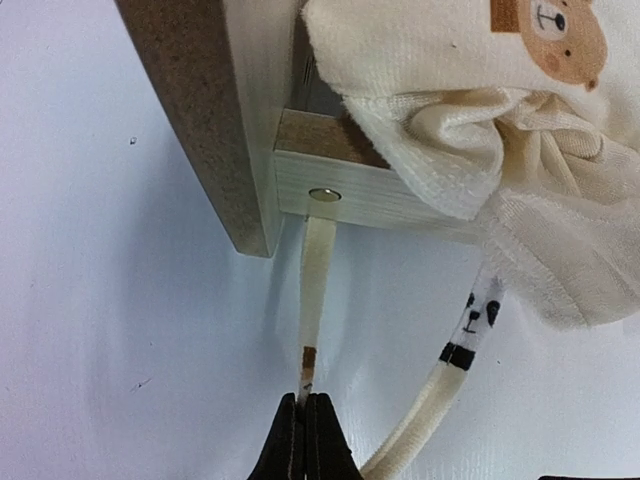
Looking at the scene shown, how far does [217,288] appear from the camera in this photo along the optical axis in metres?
0.142

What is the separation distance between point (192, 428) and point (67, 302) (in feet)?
0.264

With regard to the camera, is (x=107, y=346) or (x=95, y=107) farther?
(x=95, y=107)

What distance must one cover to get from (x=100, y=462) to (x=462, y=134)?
0.596 ft

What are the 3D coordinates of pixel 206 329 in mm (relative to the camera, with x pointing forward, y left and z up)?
(137, 44, -40)

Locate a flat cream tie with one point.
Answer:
(318, 280)

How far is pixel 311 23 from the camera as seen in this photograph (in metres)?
0.062

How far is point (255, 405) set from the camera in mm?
131

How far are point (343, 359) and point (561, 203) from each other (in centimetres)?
10.9

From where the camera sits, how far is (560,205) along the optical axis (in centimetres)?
6.3

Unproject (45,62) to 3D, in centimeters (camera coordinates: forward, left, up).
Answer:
(16.0, 17.7, 11.5)

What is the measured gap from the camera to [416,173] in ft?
0.219

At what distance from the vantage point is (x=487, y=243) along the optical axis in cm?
7.8

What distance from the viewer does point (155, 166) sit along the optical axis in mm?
153

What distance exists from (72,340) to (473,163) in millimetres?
166

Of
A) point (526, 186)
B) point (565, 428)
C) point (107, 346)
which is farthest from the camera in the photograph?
point (565, 428)

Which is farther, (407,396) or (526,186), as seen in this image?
(407,396)

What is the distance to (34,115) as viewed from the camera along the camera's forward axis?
14.9 cm
